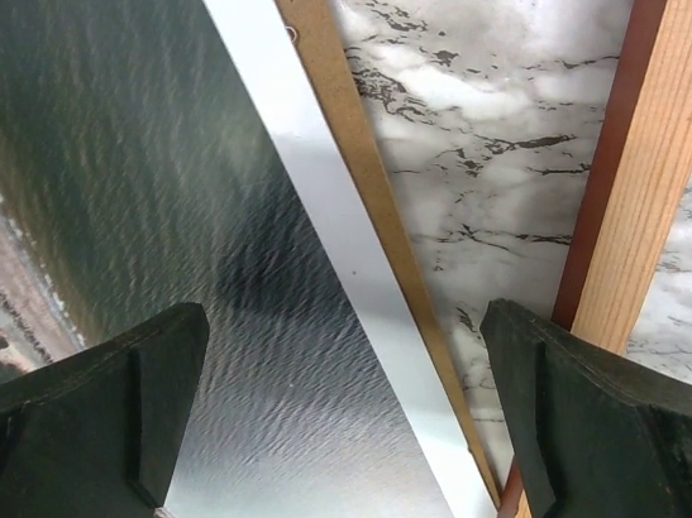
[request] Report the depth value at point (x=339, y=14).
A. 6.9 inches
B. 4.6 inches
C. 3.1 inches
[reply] B
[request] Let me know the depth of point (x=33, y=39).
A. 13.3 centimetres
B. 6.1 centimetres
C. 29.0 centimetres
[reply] A
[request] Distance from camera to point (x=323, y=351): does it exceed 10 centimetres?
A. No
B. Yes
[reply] B
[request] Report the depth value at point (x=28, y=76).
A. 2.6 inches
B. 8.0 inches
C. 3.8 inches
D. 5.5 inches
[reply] D
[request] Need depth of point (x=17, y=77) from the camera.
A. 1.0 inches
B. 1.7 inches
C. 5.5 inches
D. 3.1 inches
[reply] C
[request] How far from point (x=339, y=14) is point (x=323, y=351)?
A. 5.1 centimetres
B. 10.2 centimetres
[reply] B
